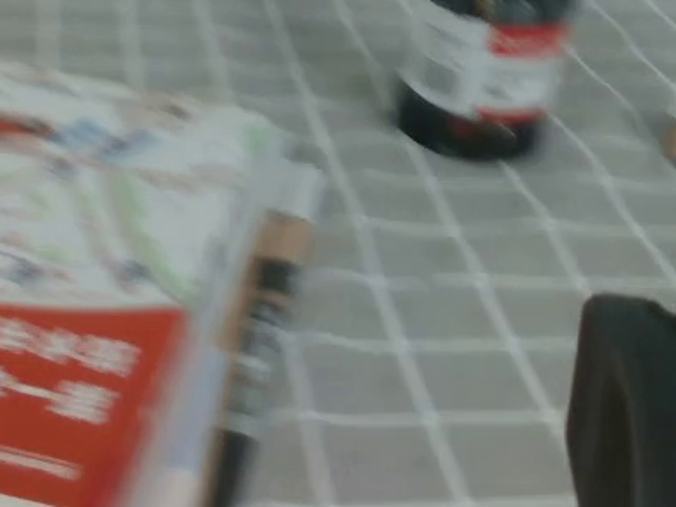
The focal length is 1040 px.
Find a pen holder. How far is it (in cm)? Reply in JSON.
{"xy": [487, 35], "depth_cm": 53.1}
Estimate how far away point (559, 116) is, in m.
0.624
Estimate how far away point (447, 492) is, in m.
0.370
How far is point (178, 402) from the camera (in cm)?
36.5
